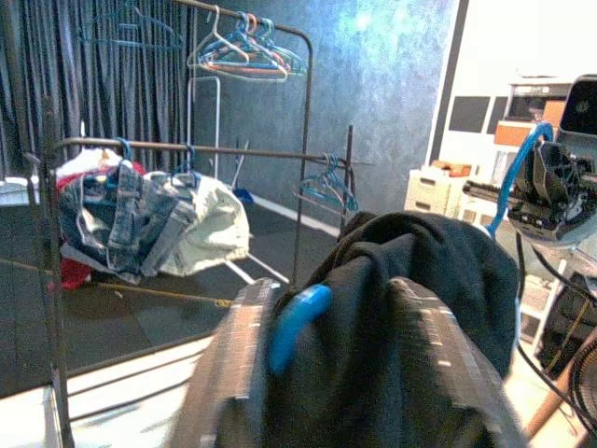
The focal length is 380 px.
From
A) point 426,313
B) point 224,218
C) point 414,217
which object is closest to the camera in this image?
point 426,313

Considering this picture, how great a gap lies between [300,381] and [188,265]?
103.8cm

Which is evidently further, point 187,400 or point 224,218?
point 224,218

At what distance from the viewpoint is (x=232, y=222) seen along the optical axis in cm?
109.9

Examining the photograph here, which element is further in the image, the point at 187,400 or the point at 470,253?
the point at 470,253

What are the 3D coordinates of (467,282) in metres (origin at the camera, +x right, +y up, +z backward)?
(0.056, -0.020, -0.126)

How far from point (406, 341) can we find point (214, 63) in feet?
4.640

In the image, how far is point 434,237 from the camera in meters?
0.128

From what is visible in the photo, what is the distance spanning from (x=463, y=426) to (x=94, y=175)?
3.546ft

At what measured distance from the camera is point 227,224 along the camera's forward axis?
1094 millimetres

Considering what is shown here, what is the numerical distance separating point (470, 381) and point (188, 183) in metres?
1.105

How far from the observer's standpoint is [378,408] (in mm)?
94

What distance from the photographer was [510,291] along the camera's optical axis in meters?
0.143

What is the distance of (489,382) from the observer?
0.067 meters

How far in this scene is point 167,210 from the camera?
3.120ft

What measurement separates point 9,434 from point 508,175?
4.529ft

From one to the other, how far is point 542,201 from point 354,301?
21.5 cm

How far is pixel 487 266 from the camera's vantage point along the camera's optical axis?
0.477 ft

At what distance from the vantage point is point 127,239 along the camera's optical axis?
90.7 cm

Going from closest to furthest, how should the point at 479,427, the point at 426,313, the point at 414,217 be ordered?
the point at 479,427 < the point at 426,313 < the point at 414,217

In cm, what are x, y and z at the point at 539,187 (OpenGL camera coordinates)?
(15.4, 2.3, -24.0)

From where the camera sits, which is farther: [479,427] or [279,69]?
[279,69]

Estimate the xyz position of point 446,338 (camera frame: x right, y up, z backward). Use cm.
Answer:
(3.0, -2.4, -7.6)
